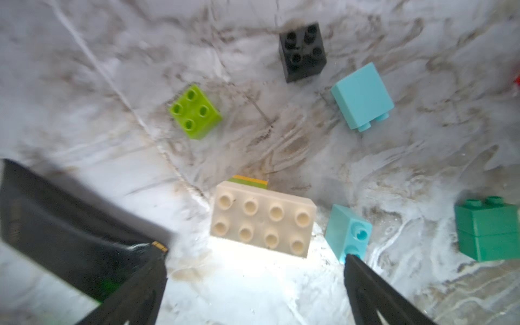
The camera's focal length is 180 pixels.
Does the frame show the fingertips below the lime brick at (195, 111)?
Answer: Yes
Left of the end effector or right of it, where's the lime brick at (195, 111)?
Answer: Left
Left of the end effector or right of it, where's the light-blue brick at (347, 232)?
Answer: Right
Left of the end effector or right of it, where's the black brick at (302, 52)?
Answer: Right
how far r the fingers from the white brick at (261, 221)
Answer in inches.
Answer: 1.0 in
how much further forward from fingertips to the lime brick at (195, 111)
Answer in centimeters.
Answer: 9.2 cm
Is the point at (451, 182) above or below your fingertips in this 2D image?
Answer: Above
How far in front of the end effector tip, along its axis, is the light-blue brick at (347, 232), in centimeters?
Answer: 3.2 cm
